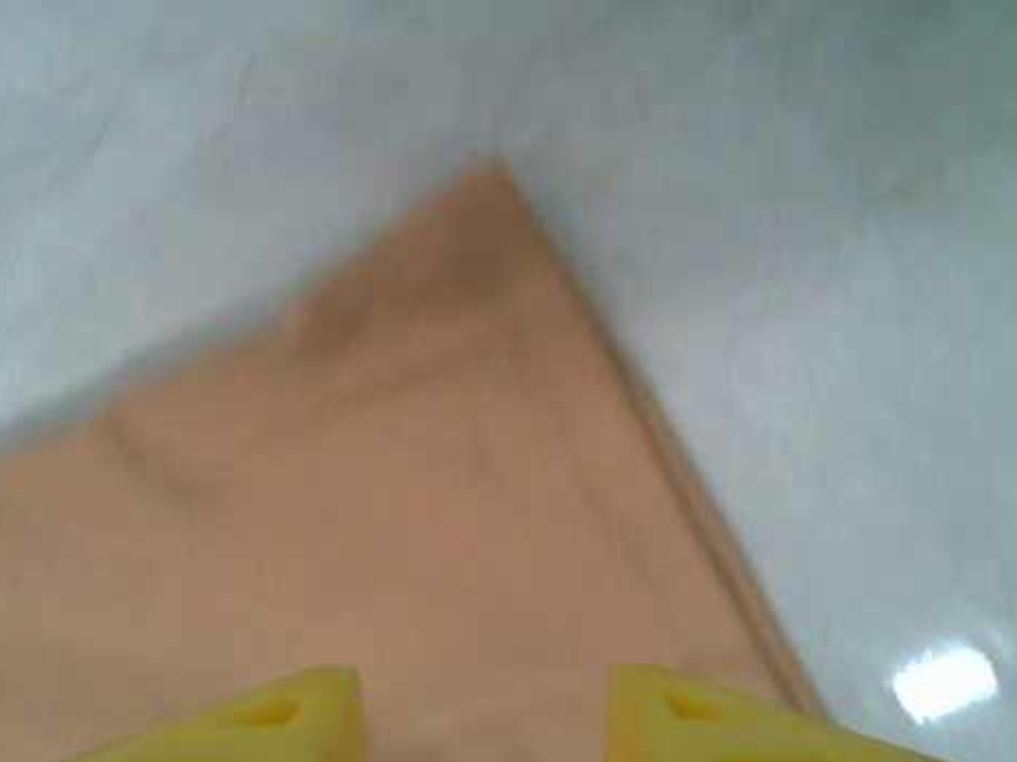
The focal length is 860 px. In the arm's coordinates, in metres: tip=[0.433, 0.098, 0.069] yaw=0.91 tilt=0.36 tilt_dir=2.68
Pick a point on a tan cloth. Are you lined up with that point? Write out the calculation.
Tan cloth: at (422, 487)
Spot straight below the gripper: (503, 556)
Gap right in the image ≈ -0.013 m
Gap up in the image ≈ 0.012 m
Image right, in the arm's axes = (cos(yaw), sin(yaw)) = (cos(0.91), sin(0.91)) = (0.614, 0.790)
Image up, in the arm's axes = (-sin(yaw), cos(yaw)) = (-0.790, 0.614)
Move = gap right · image right + gap up · image up = -0.013 · (0.614, 0.790) + 0.012 · (-0.790, 0.614) = (-0.017, -0.003) m
New position = tip + move = (0.433, 0.098) + (-0.017, -0.003) = (0.416, 0.095) m
Length of the move = √((-0.017)² + (-0.003)²) = 0.017 m
Lined up (within 0.02 m)? 0.017 < 0.02, so yes
